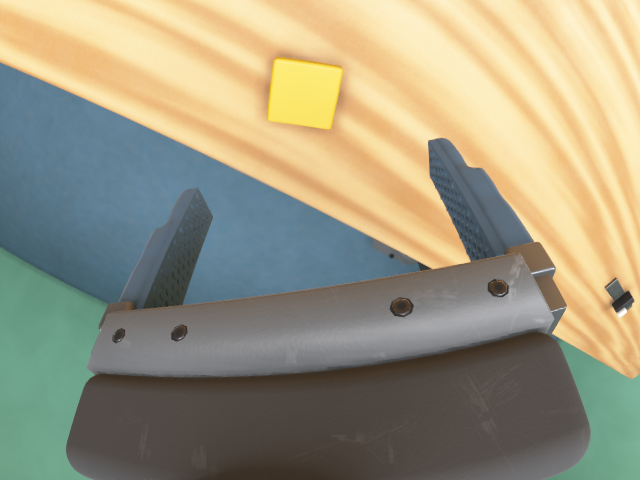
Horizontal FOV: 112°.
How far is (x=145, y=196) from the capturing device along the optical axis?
116.1 cm

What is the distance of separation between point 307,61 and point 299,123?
0.156 ft

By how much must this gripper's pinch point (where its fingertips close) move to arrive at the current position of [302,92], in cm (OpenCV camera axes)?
(-0.9, -7.7, 6.6)

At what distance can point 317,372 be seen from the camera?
58 millimetres

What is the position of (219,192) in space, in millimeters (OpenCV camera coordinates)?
(-370, -175, 1160)

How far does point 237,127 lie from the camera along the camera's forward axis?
9.73 inches

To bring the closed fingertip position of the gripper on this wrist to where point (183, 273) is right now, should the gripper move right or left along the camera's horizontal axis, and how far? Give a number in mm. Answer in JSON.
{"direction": "left", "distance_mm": 53}

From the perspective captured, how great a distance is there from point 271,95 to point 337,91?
1.87 inches

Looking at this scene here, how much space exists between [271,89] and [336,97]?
0.047 meters

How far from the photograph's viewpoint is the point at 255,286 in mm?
1510

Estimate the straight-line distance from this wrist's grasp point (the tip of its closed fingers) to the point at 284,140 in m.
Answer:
0.119

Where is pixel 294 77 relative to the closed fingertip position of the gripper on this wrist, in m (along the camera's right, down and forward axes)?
(-0.014, -0.085, 0.059)

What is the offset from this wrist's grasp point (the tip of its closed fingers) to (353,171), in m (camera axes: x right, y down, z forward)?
(0.032, -0.030, 0.124)

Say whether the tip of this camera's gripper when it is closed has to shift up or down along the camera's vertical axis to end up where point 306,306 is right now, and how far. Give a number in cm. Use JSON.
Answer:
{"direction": "down", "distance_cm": 4.3}

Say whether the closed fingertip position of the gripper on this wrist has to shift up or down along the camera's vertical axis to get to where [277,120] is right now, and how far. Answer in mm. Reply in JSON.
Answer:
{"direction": "up", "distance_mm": 61}

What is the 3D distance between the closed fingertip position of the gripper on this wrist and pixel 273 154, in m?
0.125

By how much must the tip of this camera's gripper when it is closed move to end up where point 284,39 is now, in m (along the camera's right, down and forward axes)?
(-0.021, -0.113, 0.050)

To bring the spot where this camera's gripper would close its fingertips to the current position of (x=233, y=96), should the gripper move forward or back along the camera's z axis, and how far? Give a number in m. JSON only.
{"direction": "forward", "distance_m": 0.078}

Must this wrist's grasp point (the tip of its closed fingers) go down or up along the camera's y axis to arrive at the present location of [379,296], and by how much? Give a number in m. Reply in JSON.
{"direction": "down", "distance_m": 0.040}

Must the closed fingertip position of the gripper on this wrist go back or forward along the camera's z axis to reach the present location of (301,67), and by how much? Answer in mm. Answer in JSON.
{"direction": "forward", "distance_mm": 54}
